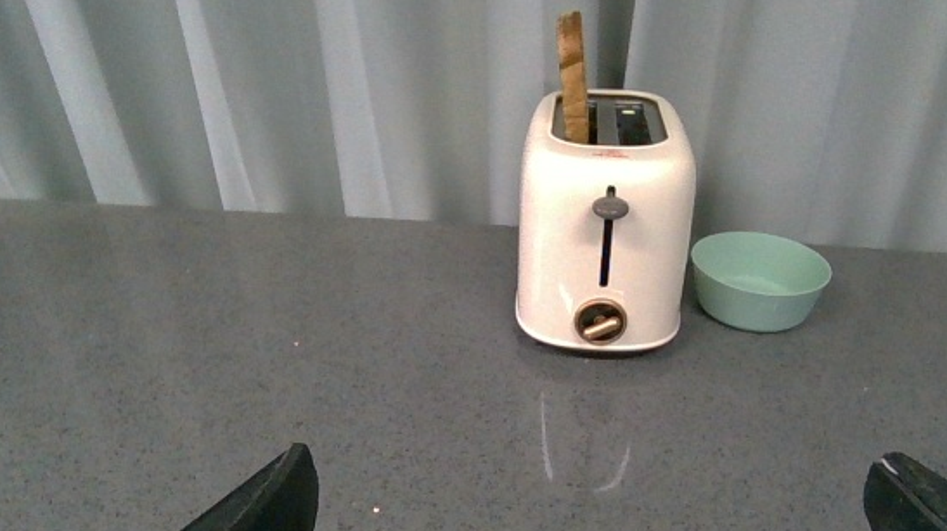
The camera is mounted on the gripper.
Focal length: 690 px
What's the approach distance from the fingertips to the cream toaster at (606,204), in inches?
14.4 in
Could you work out how far sideways the hand has to go to line up with the cream toaster at (606,204), in inches?
Right: 1.9 in
